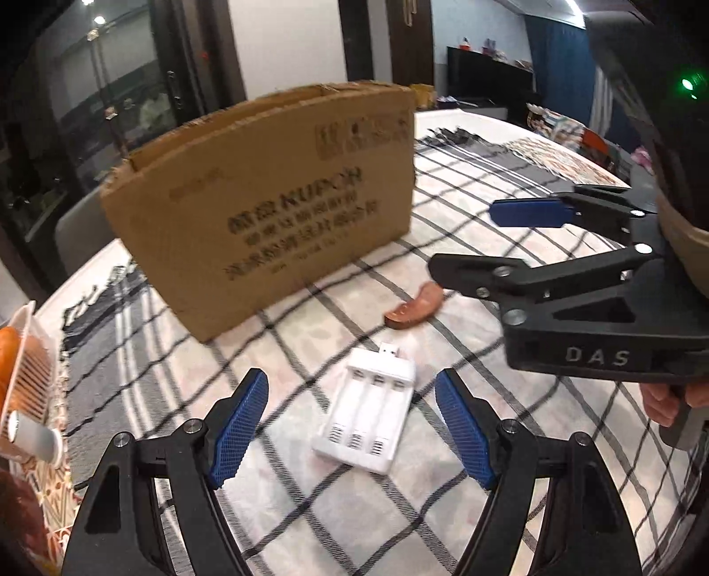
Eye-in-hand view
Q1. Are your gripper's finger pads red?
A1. No, they are blue.

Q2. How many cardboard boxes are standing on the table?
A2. There is one cardboard box on the table.

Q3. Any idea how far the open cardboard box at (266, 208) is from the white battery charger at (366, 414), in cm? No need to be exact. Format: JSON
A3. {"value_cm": 15}

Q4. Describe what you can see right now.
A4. I see a table with a checked cloth holding a cardboard box, a white battery charger and a small reddish-brown curved object, with black grippers with blue pads in the foreground.

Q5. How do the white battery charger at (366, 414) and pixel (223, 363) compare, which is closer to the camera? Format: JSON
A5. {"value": "white battery charger at (366, 414)"}

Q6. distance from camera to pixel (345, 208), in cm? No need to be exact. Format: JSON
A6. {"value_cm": 21}

